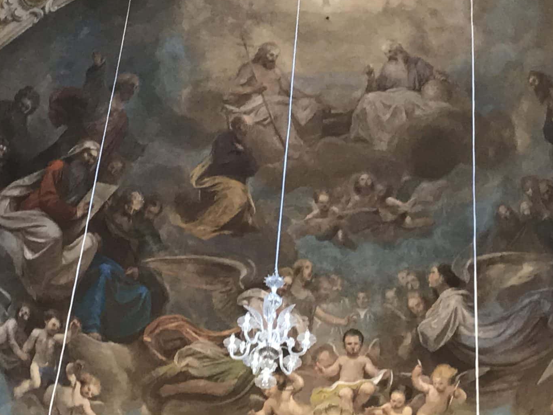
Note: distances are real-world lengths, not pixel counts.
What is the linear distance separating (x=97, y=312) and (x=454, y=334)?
13.7 ft

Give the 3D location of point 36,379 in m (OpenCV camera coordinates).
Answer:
(-2.61, 1.87, 13.04)

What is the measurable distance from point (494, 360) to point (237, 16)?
4945mm

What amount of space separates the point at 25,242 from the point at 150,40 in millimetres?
2680

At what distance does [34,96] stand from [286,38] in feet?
9.68

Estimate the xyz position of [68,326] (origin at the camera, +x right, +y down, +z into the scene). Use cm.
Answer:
(-234, 134, 1348)

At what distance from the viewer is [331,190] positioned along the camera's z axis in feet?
47.5

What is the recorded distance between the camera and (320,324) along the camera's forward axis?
1425 cm

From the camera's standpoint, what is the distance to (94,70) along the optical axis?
44.4ft

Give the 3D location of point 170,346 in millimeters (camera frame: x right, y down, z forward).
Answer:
(-1242, 1645, 14010)

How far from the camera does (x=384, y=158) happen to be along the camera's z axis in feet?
47.0

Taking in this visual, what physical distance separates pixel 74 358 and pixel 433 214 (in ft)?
15.0

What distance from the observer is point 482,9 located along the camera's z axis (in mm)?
13209

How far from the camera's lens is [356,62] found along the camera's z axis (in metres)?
14.0

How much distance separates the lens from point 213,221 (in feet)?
47.3

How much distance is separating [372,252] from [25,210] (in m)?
4.12

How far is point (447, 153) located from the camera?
46.4ft

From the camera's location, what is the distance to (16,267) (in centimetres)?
1325
